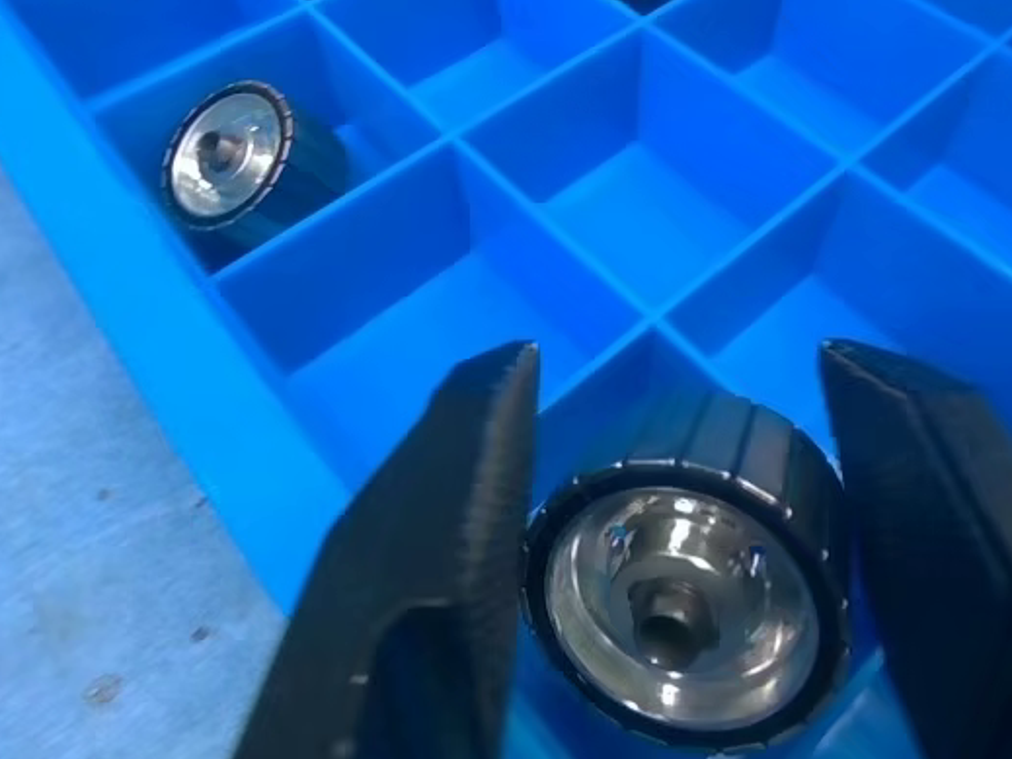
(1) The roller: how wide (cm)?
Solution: 3.9 cm
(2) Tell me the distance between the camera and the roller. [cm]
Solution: 8.2 cm
